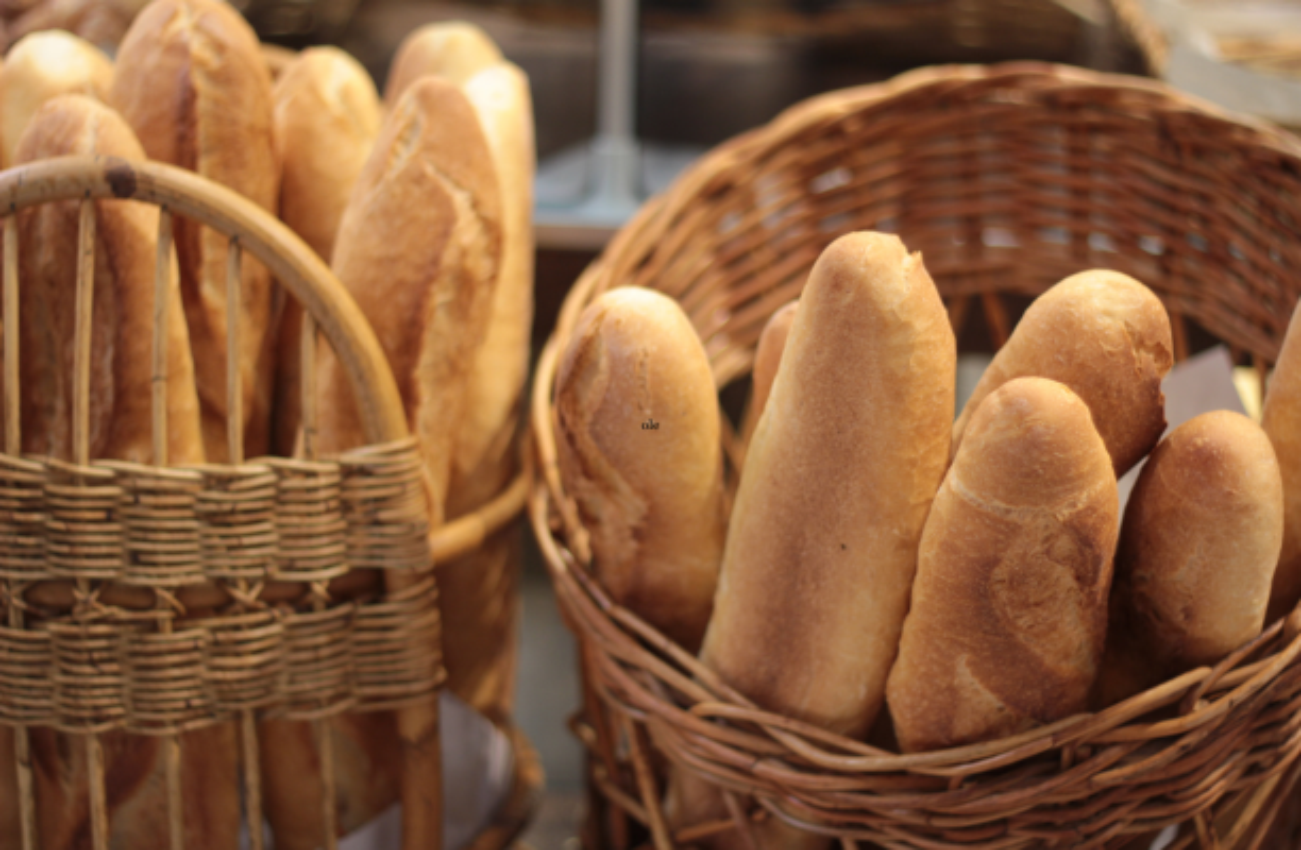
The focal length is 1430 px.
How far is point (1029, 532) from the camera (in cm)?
60.9
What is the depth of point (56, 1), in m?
0.987
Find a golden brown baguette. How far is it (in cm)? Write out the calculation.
Location: (496, 419)
Opposite edges: (477, 706), (515, 69)
Apparent size = √((515 − 477)² + (706 − 69)²) = 638 px
Real size ≈ 38.0 cm
Distance = focal length × real size / apparent size = 1430 × 38.0 / 638 = 85.2 cm
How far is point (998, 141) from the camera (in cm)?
93.6
